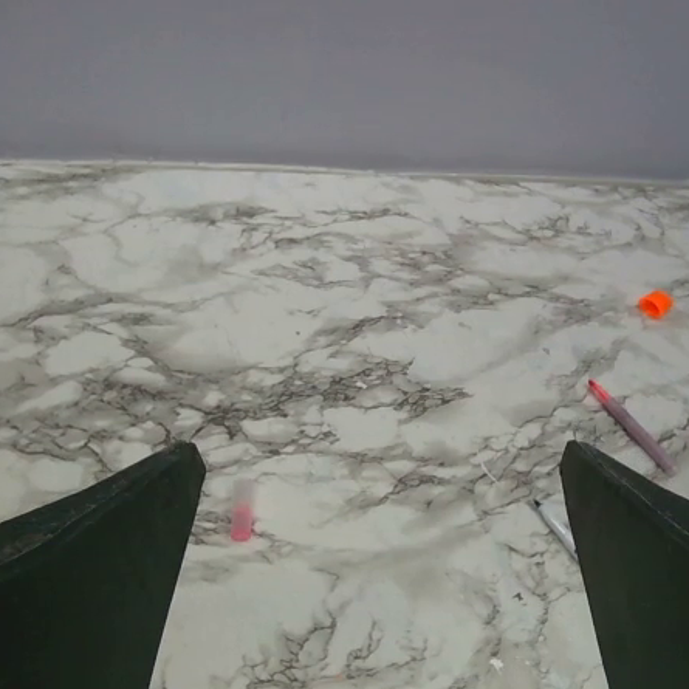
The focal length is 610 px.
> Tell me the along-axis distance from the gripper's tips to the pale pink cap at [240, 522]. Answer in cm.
Roughly 9.5 centimetres ahead of the tips.
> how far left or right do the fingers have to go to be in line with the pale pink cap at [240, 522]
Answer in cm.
Just about 9.9 centimetres left.
